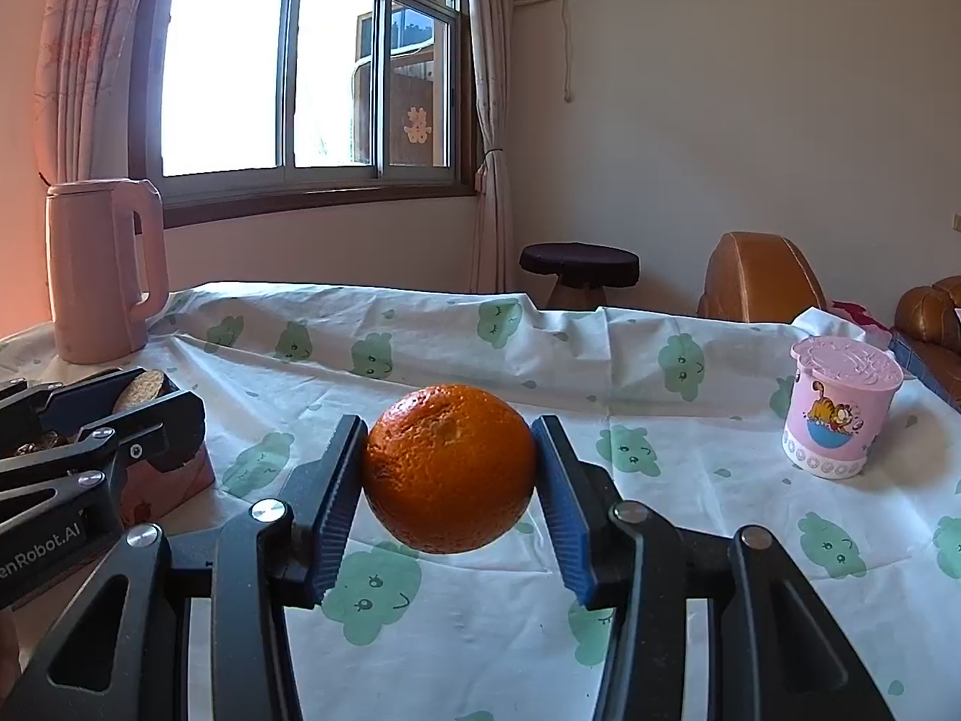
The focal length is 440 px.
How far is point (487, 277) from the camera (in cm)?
244.7
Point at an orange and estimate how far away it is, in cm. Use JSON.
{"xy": [450, 468], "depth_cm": 9.5}
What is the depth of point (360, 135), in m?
1.827
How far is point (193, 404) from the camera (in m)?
0.147
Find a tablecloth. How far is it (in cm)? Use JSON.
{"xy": [513, 643], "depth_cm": 15.0}
